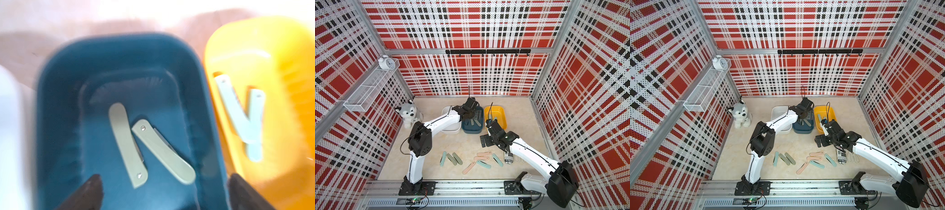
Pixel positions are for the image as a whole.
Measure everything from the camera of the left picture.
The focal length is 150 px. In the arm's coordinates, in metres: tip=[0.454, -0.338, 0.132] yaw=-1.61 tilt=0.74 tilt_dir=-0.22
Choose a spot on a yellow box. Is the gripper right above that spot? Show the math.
Yellow box: at (297, 103)
Where the gripper would land: (150, 159)
Error right in the image: about 0.223 m
Error up in the image: about 0.073 m
Image right, in the arm's axes = (cos(yaw), sin(yaw)) = (cos(-1.61), sin(-1.61)) = (-0.039, -0.999)
Image up, in the arm's axes = (-sin(yaw), cos(yaw)) = (0.999, -0.039)
Move = error right * image right + error up * image up = 0.223 * (-0.039, -0.999) + 0.073 * (0.999, -0.039) = (0.064, -0.226) m
New position = tip + move = (0.454, -0.338) + (0.064, -0.226) = (0.518, -0.564) m
Length of the move = sqrt(0.064^2 + (-0.226)^2) = 0.235 m
Lined up (within 0.02 m)? 0.235 >= 0.02, so no
